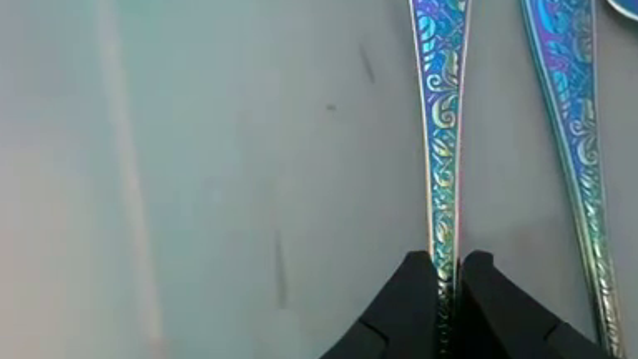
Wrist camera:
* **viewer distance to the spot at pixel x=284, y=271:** 132 mm
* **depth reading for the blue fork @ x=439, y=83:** 121 mm
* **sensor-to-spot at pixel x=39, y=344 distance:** 143 mm
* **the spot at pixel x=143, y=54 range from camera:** 154 mm
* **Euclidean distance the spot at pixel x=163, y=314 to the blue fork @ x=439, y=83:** 86 mm
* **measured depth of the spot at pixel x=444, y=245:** 108 mm
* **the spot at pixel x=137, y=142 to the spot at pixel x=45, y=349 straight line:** 56 mm
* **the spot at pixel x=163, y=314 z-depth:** 137 mm
